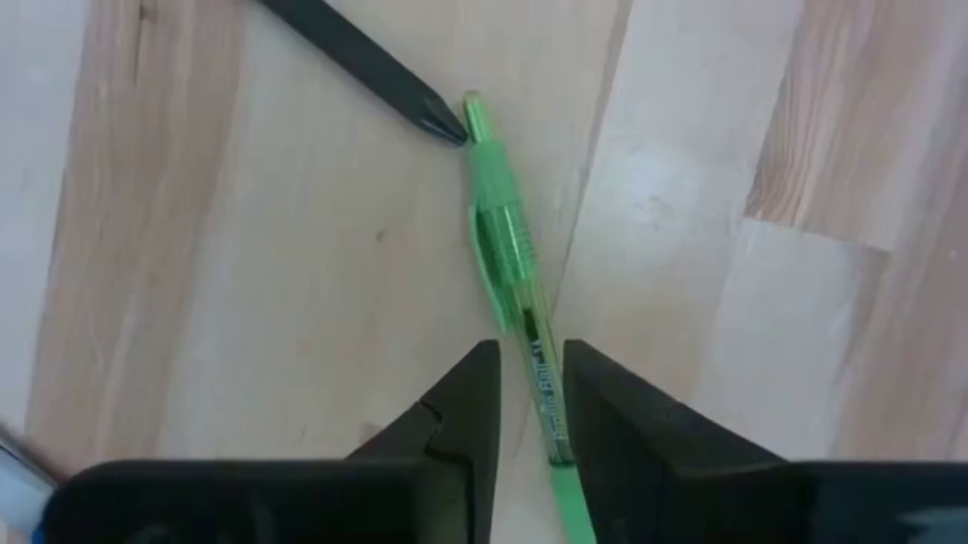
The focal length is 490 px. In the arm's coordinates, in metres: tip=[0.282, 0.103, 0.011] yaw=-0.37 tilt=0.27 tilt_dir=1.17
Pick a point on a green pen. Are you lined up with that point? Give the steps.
Green pen: pixel (507, 250)
Where the gripper would land: (525, 337)
Error right in the image ≈ -0.005 m
Error up in the image ≈ 0.024 m
Image right, in the arm's axes = (cos(yaw), sin(yaw)) = (cos(-0.37), sin(-0.37)) = (0.932, -0.362)
Image up, in the arm's axes = (-sin(yaw), cos(yaw)) = (0.362, 0.932)
Move = error right × image right + error up × image up = -0.005 × (0.932, -0.362) + 0.024 × (0.362, 0.932) = (0.004, 0.024) m
Target = tip + move = (0.282, 0.103) + (0.004, 0.024) = (0.286, 0.127) m
Distance to move = √(0.004² + 0.024²) = 0.024 m
Lined up (within 0.02 m)? 0.024 ≥ 0.02, so no
